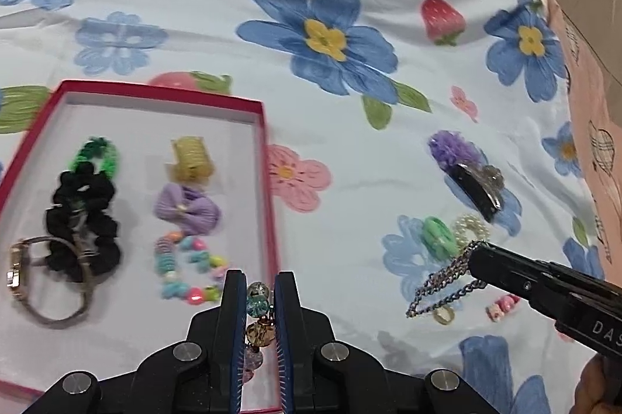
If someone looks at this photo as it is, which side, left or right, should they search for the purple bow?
left
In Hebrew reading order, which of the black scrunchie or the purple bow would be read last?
the black scrunchie
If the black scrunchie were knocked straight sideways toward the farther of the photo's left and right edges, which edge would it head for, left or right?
right
